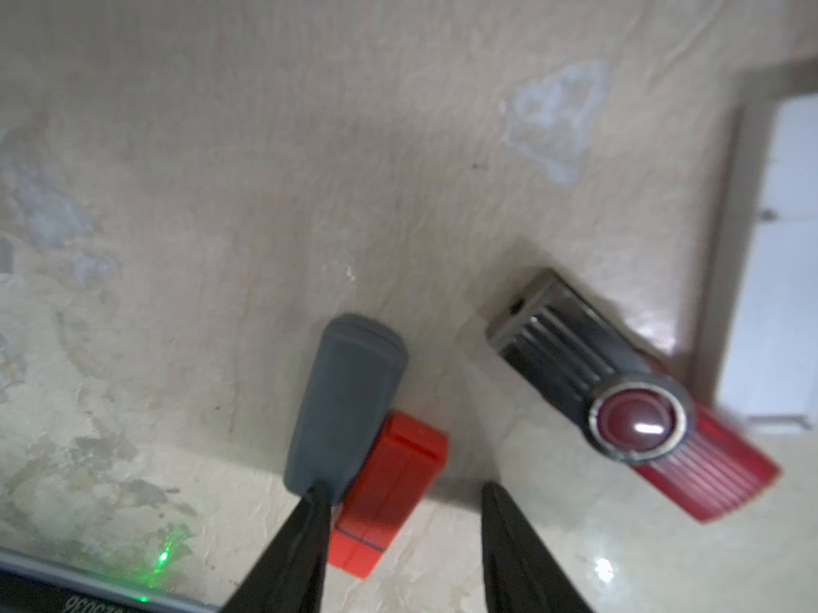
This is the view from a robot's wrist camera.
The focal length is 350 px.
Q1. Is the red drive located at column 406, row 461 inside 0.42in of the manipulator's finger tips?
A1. No

